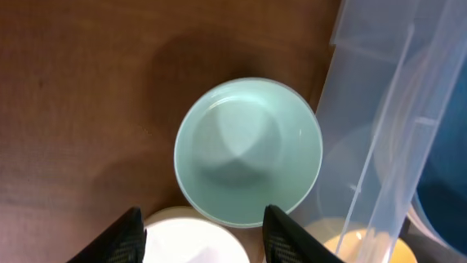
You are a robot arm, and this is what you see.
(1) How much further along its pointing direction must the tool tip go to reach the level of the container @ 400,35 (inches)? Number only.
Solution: 7.9
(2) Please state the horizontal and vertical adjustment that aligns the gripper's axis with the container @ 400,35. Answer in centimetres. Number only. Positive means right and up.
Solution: 19.0, 3.9
